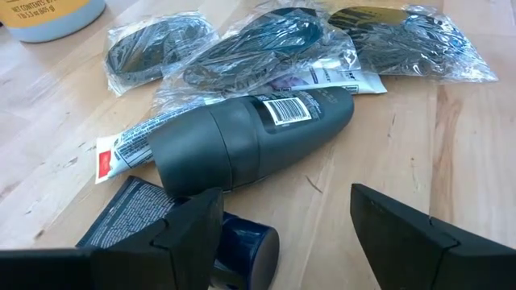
Operator: Looking down the gripper's axis, how far ahead of the tips is the barcode at 287,109 (cm)? A rough figure will do.
Robot: 3 cm.
Operator: For this image, determine the depth of the dark-grey oval plastic bottle. [cm] A rough figure will do.
Robot: 12 cm.
Operator: Is the gripper's aim off the dark-grey oval plastic bottle by no more than 1 cm? Yes or no?
Robot: No.
